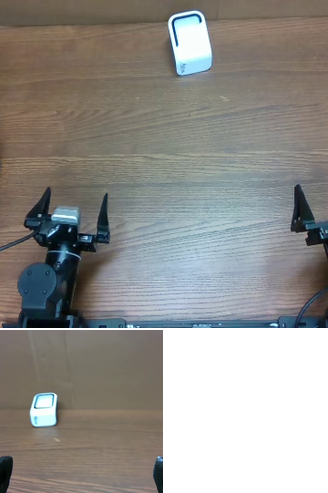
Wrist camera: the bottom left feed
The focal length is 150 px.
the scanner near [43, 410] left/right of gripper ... Left.
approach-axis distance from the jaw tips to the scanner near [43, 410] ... 403 millimetres.
